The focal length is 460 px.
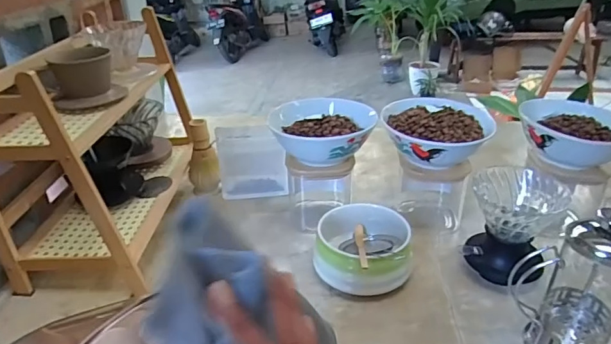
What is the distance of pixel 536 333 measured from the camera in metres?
0.515

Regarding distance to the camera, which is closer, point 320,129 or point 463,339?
point 463,339

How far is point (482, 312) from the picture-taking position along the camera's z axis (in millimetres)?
569

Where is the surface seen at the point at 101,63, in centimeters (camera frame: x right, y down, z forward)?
(-28.2, -14.9, 64.1)

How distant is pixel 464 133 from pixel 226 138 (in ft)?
1.195

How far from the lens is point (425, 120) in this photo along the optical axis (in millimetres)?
644

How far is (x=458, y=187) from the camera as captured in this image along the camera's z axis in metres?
0.739

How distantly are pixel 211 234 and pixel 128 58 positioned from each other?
539mm

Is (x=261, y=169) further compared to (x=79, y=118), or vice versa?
(x=261, y=169)

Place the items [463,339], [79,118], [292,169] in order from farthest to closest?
[292,169] > [79,118] > [463,339]

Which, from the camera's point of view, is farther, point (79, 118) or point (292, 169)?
point (292, 169)

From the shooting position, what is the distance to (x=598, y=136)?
2.076 feet

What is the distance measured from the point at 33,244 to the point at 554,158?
2.365ft

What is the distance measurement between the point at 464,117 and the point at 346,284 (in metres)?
0.297

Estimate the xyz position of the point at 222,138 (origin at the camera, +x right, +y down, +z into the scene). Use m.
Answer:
(-0.134, -0.054, 0.749)

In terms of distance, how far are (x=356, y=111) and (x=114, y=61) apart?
38.5 cm

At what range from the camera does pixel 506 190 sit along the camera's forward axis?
1.992 ft

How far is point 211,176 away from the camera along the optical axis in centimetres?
80.5

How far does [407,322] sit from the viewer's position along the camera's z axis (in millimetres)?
557

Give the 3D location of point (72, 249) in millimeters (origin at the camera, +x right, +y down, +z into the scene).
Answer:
(-309, 103, 616)

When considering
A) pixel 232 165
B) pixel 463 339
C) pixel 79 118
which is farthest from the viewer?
pixel 232 165

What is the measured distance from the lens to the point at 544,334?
1.650ft

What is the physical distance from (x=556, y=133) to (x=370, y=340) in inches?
14.37
